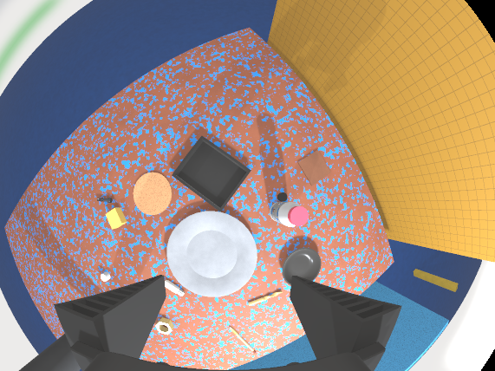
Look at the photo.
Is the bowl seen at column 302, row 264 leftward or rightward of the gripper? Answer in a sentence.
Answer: For the bowl seen at column 302, row 264, it's right.
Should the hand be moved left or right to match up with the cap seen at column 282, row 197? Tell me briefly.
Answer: Right for the cap seen at column 282, row 197.
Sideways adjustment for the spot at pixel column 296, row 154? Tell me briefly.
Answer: 152 millimetres to the right, roughly.
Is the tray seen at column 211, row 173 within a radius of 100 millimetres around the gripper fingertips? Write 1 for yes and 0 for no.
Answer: 0
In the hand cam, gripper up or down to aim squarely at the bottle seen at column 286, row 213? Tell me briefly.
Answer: Up, in the image.
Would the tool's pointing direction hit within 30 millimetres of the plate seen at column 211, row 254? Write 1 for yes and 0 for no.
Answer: 0
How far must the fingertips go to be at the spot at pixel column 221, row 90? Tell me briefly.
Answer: 424 millimetres in a straight line.
